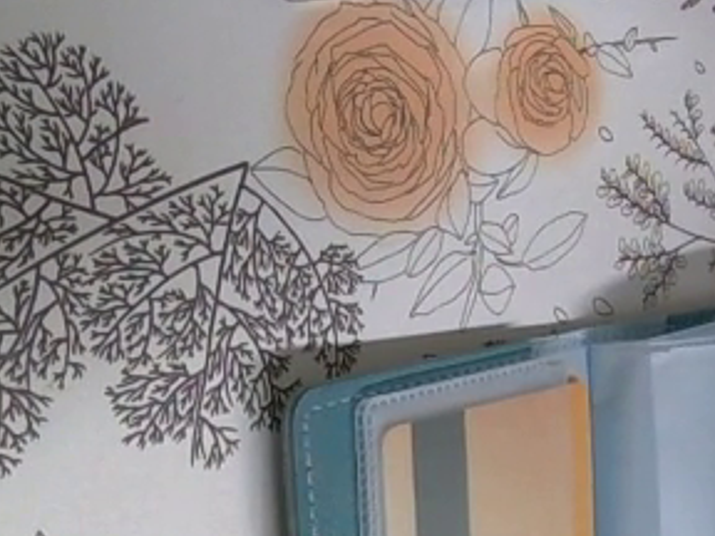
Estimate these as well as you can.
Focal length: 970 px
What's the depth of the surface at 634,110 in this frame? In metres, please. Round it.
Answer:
0.21 metres
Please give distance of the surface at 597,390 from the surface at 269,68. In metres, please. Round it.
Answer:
0.09 metres
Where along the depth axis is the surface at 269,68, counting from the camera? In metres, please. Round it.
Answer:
0.16 metres
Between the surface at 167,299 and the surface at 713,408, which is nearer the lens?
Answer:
The surface at 167,299
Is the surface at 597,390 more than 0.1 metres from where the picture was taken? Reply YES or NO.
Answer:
YES
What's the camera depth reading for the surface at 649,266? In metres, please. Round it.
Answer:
0.22 metres
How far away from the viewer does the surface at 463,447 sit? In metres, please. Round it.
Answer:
0.17 metres
